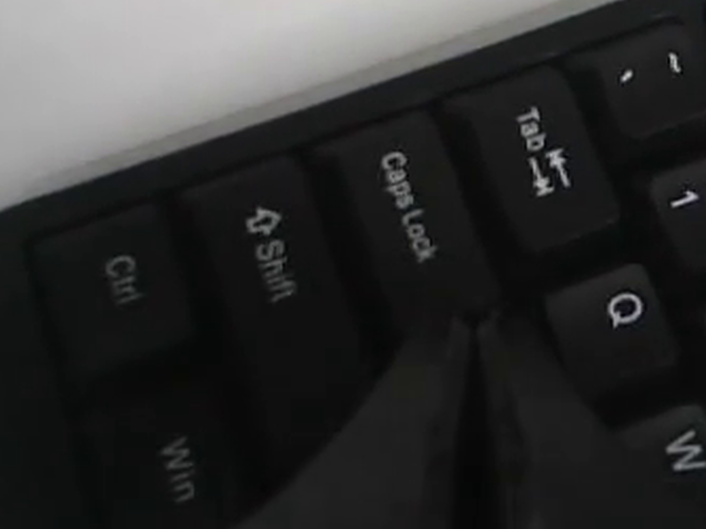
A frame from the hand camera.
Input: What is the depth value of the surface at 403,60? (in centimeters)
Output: about 16.0 centimeters
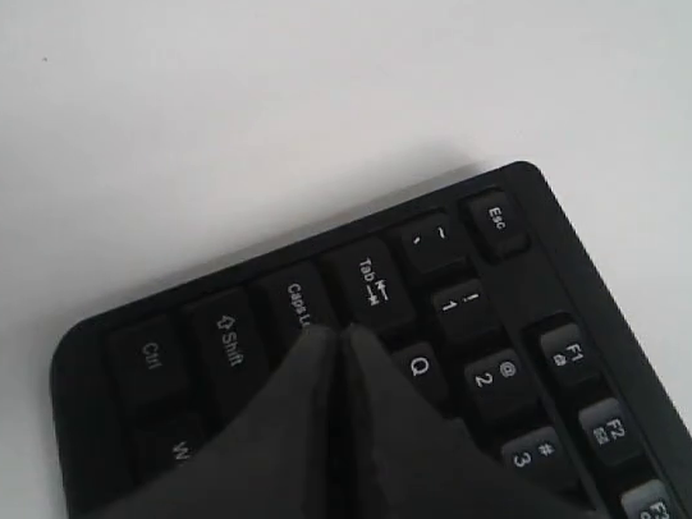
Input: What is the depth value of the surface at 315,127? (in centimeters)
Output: about 19.4 centimeters
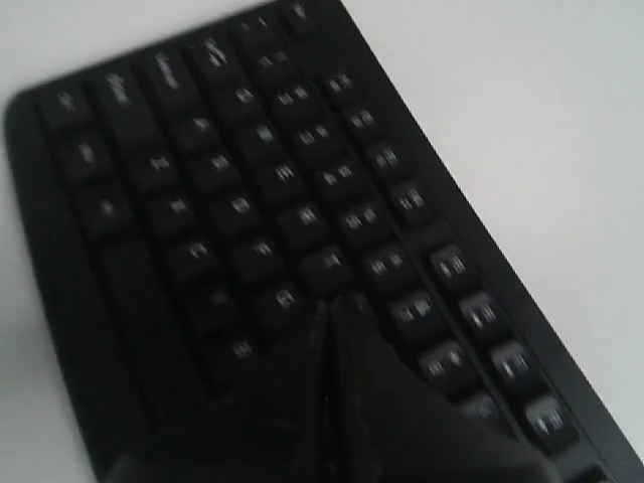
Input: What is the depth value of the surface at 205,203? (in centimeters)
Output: about 17.1 centimeters
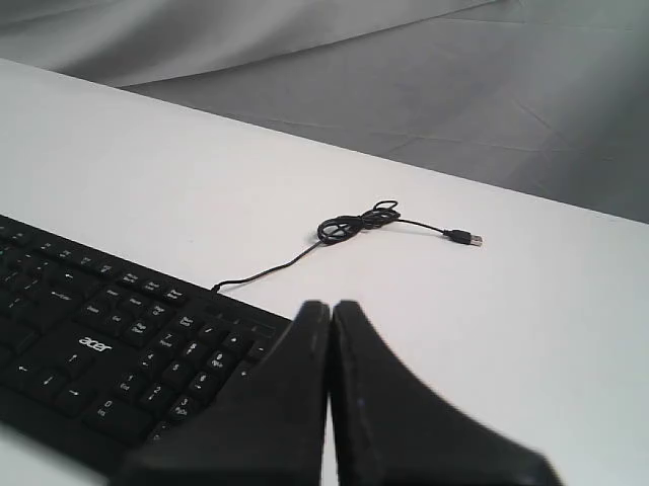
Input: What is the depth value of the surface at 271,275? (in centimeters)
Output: about 43.5 centimeters
